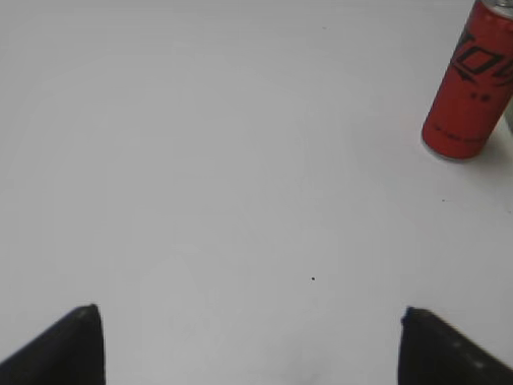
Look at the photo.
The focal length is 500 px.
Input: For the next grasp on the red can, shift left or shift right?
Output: Right
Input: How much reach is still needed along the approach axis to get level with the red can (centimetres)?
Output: 31.8 centimetres
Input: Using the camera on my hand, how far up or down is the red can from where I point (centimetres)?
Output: Up: 2.9 centimetres
